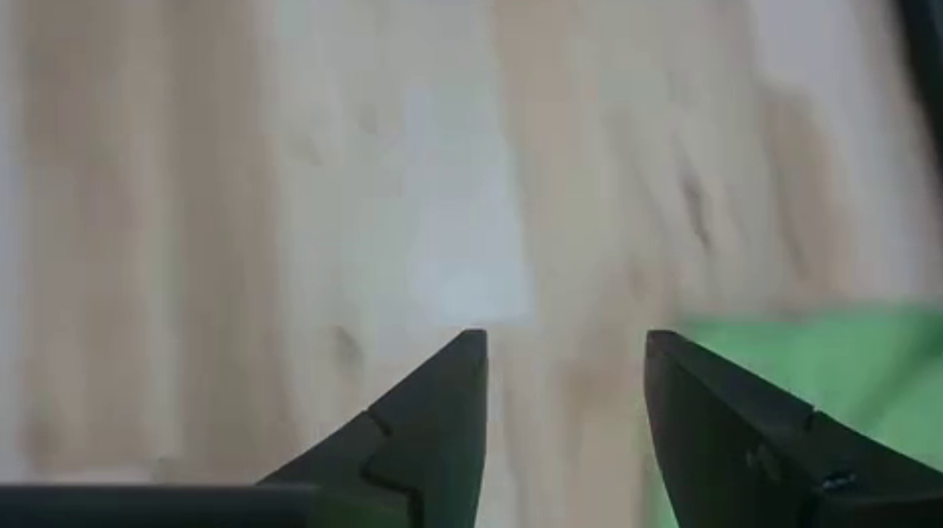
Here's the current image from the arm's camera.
to point at the green towel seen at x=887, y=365 how must the gripper move in left right and up down
Use a full sentence.
For a straight-on approach to the green towel, shift the end effector 16.1 centimeters to the right and 9.8 centimeters down.

How much reach is still needed along the approach axis to get level with the green towel? Use a full sentence.
In the gripper's forward direction, the gap from the tips to the green towel measures 15.7 centimeters.

